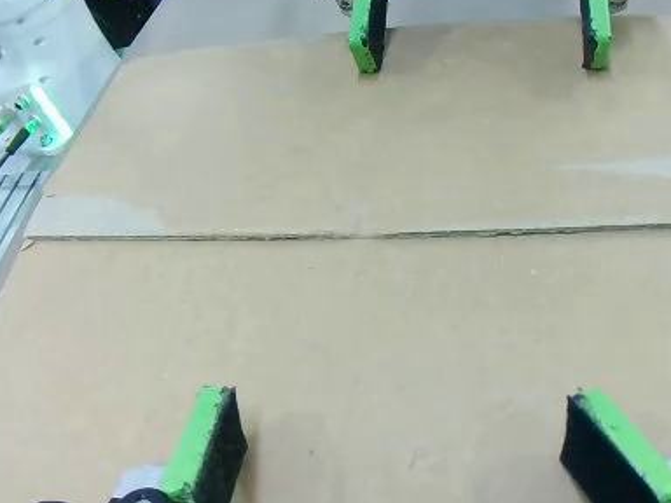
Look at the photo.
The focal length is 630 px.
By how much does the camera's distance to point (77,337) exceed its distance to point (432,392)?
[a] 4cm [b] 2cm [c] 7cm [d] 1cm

[a]

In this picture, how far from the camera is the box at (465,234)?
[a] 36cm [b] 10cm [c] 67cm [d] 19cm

[d]

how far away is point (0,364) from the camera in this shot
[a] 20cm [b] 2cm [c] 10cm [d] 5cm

[a]

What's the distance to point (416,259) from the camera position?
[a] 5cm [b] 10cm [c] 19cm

[c]

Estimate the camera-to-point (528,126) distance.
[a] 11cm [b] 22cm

[b]

